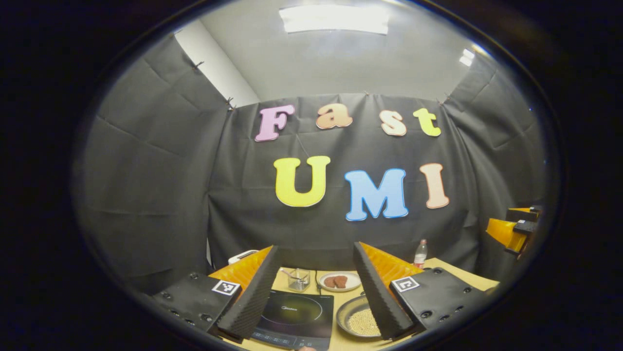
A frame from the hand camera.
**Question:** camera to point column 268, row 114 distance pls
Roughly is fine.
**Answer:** 116 cm

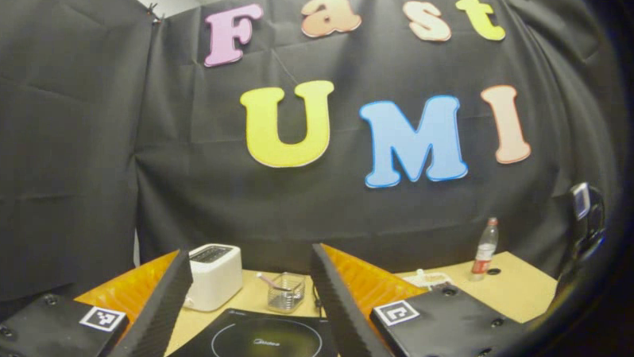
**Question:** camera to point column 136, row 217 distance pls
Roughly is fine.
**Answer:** 89 cm

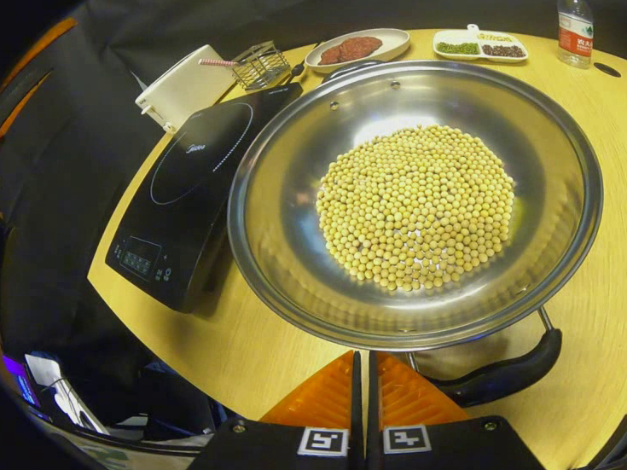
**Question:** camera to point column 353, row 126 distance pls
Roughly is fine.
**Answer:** 24 cm

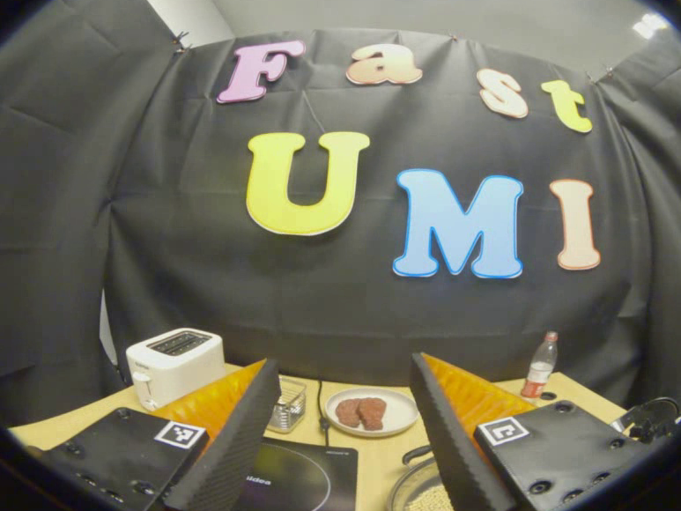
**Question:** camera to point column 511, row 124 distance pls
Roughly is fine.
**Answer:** 72 cm

